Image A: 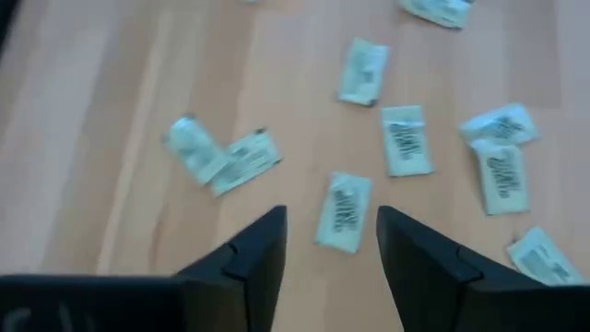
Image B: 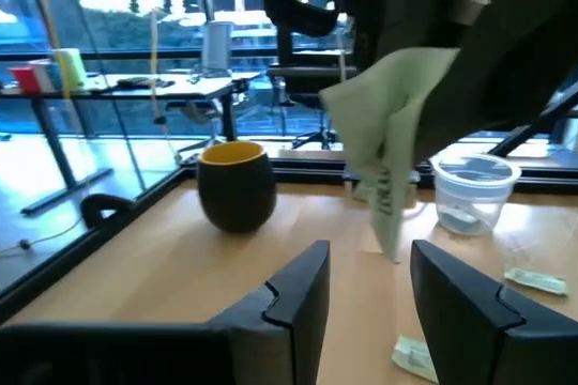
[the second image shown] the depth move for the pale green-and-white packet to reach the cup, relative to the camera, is farther
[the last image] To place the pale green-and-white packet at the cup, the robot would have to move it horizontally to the left in the image.
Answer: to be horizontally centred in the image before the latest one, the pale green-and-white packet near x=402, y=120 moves left.
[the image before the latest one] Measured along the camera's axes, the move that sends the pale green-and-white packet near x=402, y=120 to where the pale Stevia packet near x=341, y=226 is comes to 56 mm to the left, 89 mm down and 18 mm back.
